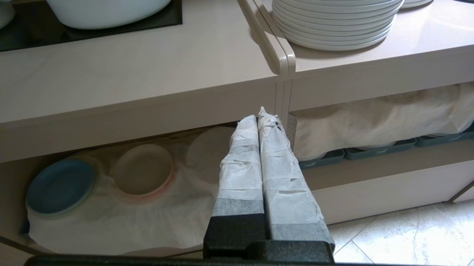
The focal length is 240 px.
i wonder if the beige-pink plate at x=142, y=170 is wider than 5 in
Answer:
yes
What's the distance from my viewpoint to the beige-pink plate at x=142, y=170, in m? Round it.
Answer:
0.80 m
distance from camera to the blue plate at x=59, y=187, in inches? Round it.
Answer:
31 in
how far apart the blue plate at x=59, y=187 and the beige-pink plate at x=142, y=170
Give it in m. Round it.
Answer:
0.27 m
